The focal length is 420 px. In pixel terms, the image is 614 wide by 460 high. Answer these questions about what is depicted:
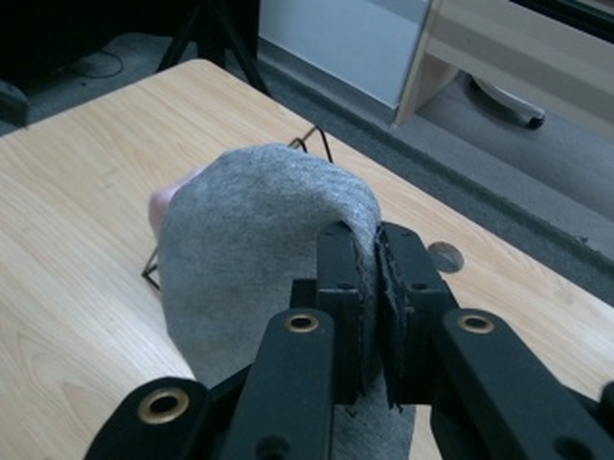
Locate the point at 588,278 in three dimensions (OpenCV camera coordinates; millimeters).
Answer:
(897, 156, 1277)

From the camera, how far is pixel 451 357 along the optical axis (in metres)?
0.065

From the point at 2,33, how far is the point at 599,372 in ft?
5.721

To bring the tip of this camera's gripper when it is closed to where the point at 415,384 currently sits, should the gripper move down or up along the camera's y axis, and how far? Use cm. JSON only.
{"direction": "down", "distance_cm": 2.4}

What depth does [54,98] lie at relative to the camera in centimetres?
153.3

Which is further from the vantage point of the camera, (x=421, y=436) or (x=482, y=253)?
(x=482, y=253)

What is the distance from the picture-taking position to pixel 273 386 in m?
0.057

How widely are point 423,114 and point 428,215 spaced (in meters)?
1.313

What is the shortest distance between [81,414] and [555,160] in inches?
71.30

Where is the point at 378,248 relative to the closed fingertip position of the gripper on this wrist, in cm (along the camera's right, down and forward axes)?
(0.5, -0.1, 0.4)

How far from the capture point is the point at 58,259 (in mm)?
466

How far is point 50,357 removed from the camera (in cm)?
39.8

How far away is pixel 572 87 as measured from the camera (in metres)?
1.207

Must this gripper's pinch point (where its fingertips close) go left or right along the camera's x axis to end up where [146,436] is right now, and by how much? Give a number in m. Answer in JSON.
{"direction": "left", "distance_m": 0.034}

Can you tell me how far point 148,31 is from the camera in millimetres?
1799

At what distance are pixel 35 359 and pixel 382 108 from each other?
1501mm

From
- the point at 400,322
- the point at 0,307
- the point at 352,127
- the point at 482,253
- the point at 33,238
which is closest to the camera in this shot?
the point at 400,322

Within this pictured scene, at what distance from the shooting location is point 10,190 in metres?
0.519

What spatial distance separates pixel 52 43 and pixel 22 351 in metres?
1.474

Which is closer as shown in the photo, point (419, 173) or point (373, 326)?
point (373, 326)

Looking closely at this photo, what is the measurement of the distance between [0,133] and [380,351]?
1.688m

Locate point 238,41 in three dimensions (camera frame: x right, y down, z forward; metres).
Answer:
(-0.249, -0.696, 1.545)

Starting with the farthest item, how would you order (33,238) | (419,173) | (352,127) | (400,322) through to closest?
(352,127) > (419,173) > (33,238) > (400,322)

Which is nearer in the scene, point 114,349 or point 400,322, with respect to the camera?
point 400,322

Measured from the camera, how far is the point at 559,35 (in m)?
1.160

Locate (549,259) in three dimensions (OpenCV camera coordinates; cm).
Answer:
(78.9, 9.7, 130.9)

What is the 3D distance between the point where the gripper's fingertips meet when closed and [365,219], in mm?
13
